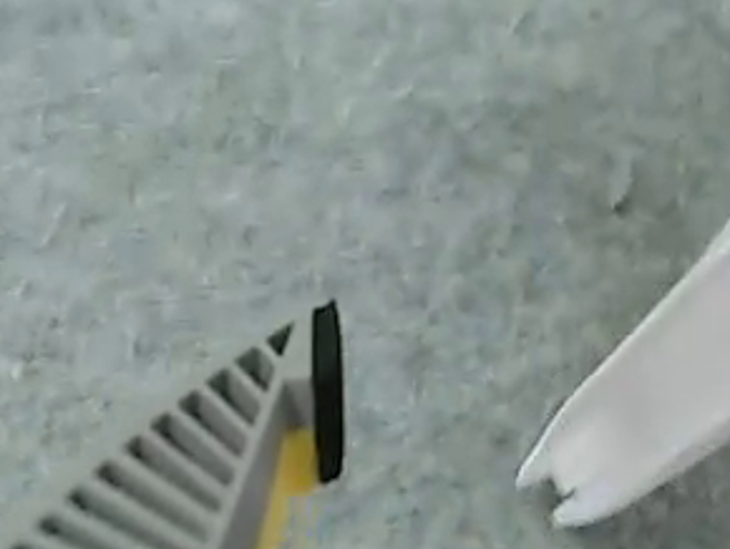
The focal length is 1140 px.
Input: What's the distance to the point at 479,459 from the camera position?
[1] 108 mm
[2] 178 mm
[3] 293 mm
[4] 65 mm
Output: 3
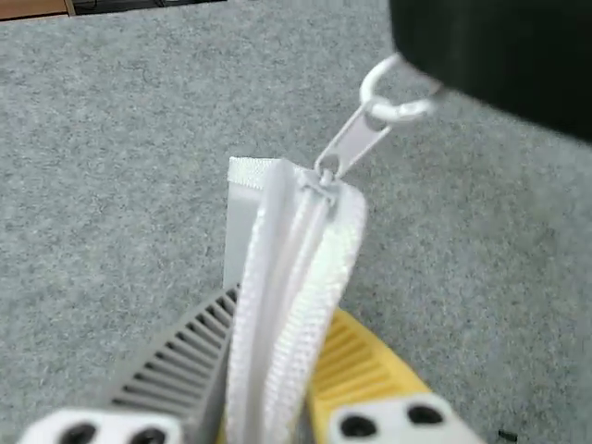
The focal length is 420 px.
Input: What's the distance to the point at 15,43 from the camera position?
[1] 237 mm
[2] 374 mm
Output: 2
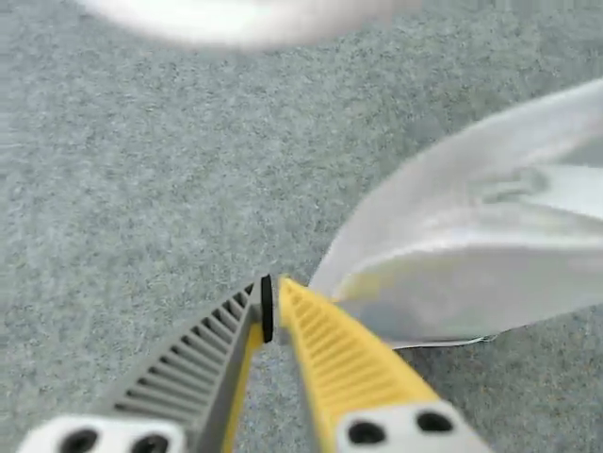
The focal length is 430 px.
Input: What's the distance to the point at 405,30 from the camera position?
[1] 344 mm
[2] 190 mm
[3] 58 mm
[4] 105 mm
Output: 1
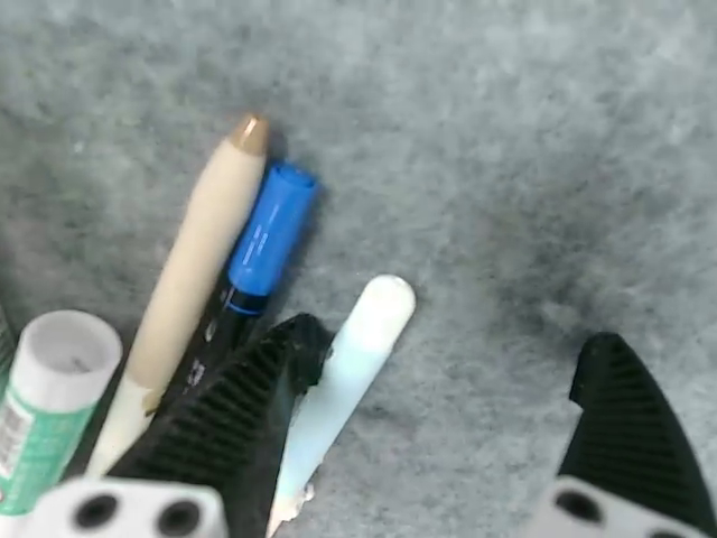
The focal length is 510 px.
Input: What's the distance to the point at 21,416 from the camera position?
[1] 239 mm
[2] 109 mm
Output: 2
